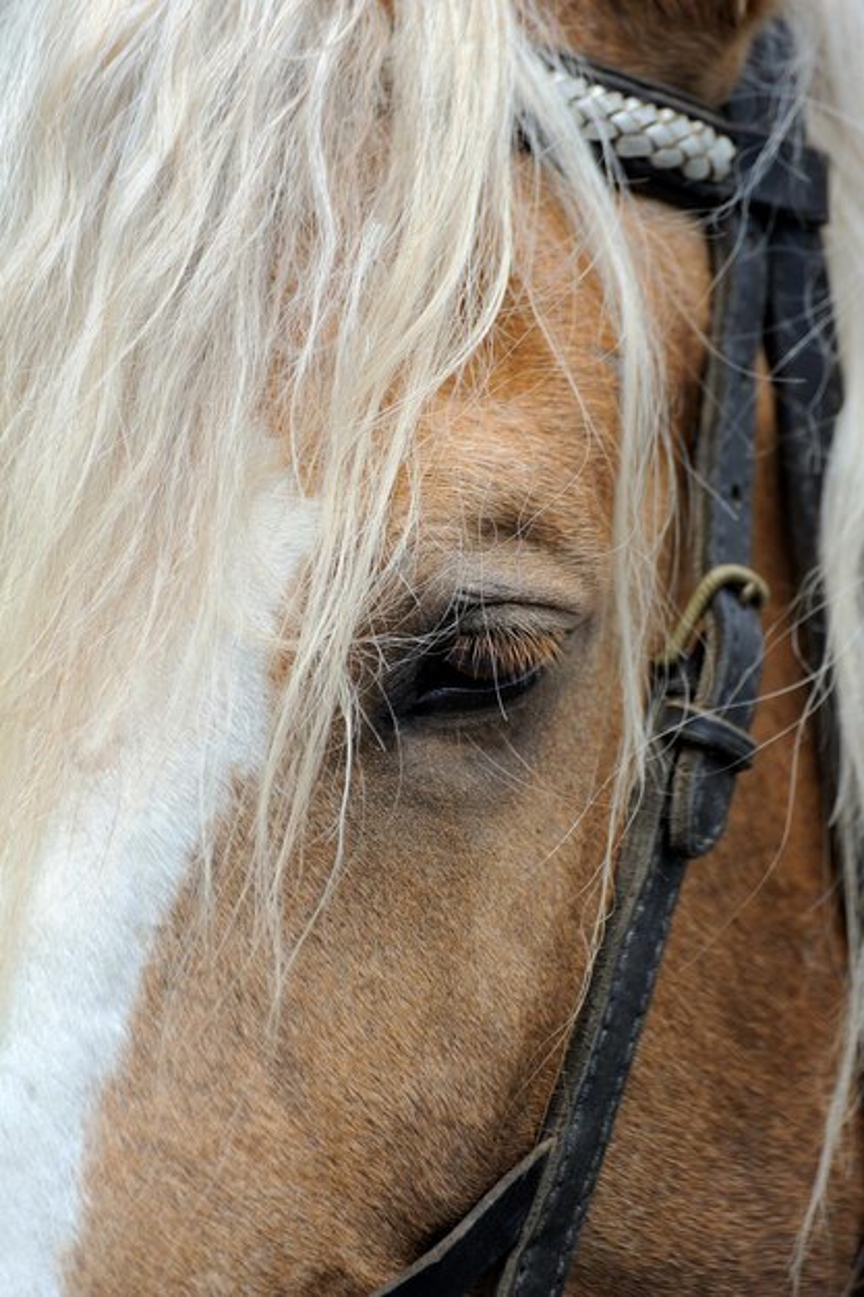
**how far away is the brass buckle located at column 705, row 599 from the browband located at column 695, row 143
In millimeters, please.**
115 mm.

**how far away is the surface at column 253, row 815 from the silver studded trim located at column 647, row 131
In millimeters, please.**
202 mm.

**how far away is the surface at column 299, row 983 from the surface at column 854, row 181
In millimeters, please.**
262 mm.

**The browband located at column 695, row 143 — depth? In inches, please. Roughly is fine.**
22 in.

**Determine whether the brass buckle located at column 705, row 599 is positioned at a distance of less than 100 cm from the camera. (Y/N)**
Y.

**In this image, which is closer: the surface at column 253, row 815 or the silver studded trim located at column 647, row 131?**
The surface at column 253, row 815.

